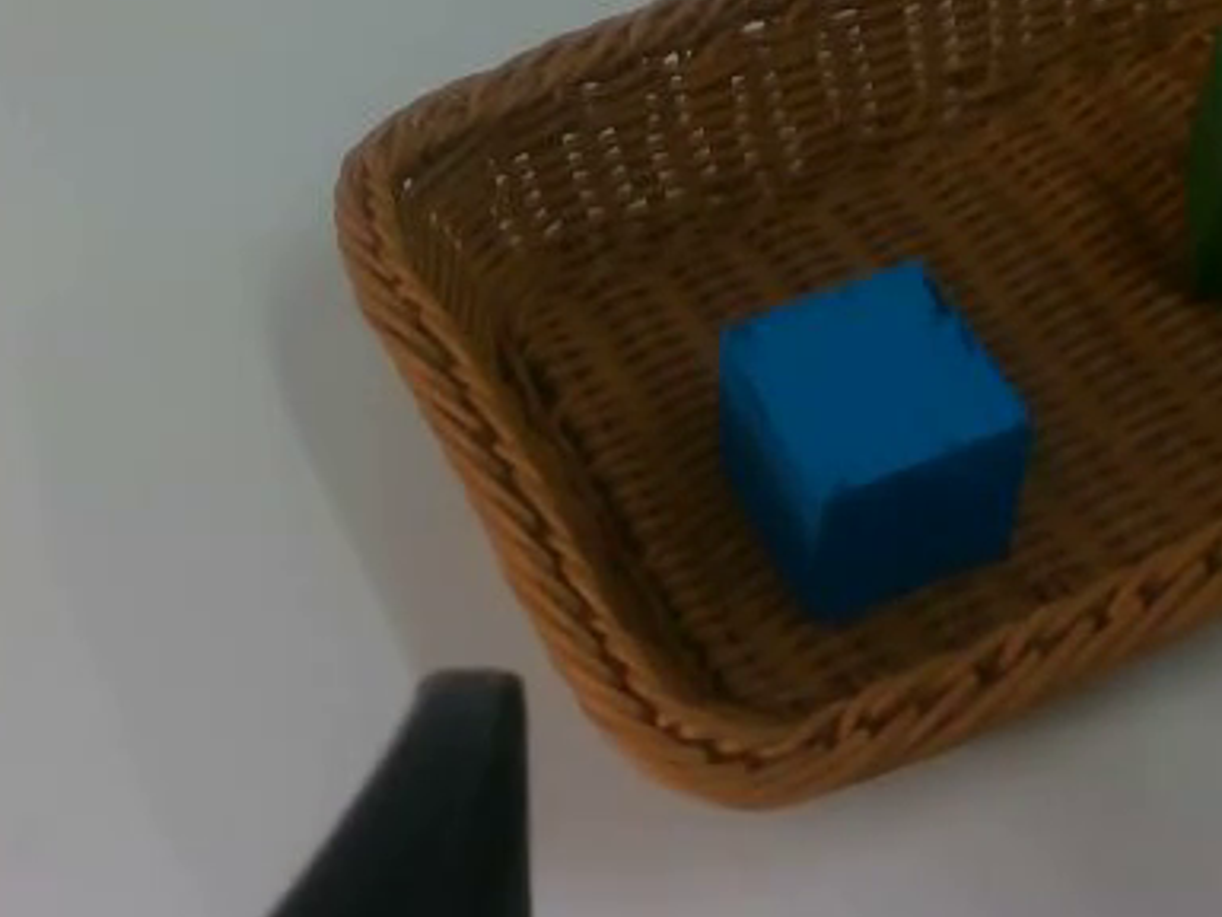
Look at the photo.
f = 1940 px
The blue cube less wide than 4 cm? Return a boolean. false
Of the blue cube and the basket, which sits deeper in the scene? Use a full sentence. Of the blue cube and the basket, the more distant from the viewpoint is the basket.
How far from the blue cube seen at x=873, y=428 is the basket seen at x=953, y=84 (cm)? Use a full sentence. The estimated distance from the blue cube seen at x=873, y=428 to the basket seen at x=953, y=84 is 14.7 cm.
